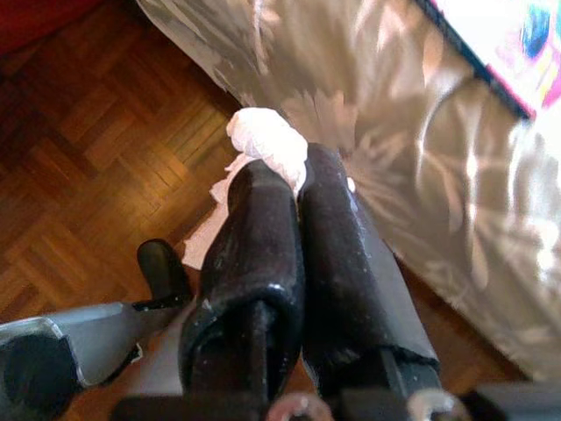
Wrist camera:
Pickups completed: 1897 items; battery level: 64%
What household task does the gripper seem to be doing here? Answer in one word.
Tidying

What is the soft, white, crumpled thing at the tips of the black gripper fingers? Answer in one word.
Tissue

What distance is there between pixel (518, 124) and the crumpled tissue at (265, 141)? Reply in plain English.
22.6 cm

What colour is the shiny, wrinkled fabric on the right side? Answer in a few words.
Shiny beige-gold

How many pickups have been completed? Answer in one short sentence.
1897 items have been picked up.

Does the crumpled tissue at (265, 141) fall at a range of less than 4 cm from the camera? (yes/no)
No

